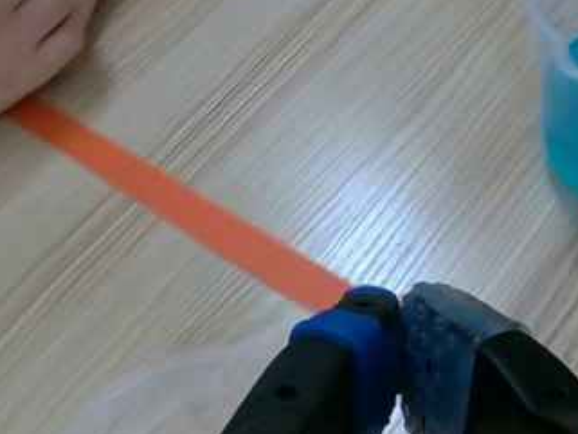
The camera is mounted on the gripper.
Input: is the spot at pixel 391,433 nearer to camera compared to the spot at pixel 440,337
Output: No
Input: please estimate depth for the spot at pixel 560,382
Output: ~8 cm
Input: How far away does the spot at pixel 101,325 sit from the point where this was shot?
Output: ~31 cm
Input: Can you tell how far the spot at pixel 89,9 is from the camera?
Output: ~44 cm
